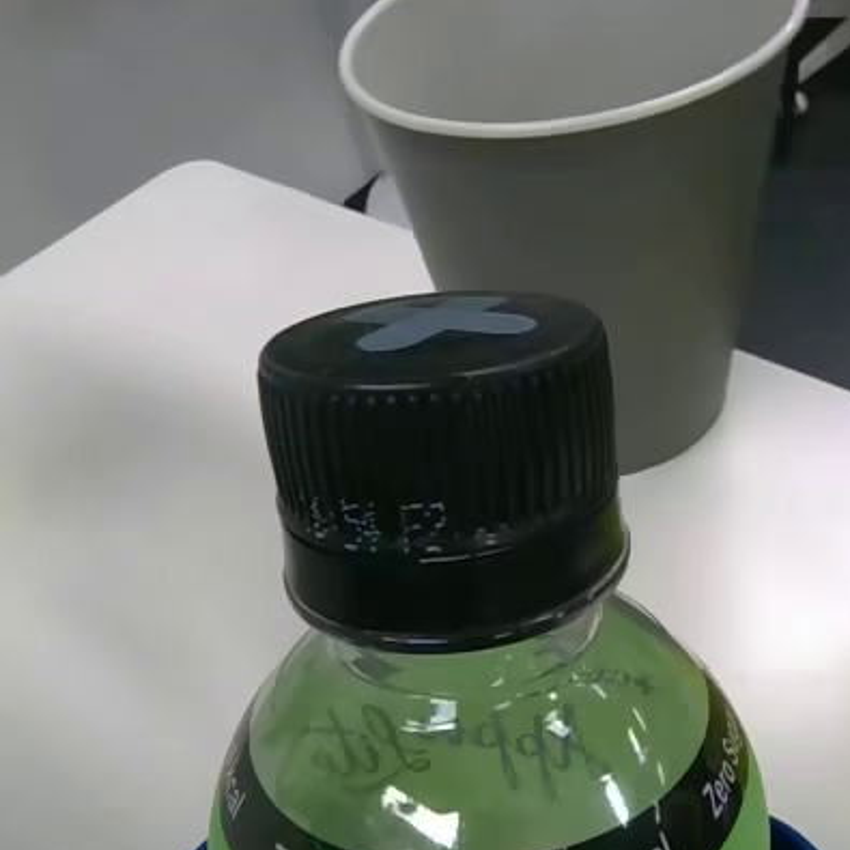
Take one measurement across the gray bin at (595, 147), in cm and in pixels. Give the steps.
True size ~ 17.8 cm
Edge pixels: (377, 135), (756, 217)
Apparent size = sqrt((756 - 377)**2 + (217 - 135)**2) = 388 px
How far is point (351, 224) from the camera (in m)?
0.719
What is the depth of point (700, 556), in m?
0.461
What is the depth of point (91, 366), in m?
0.656
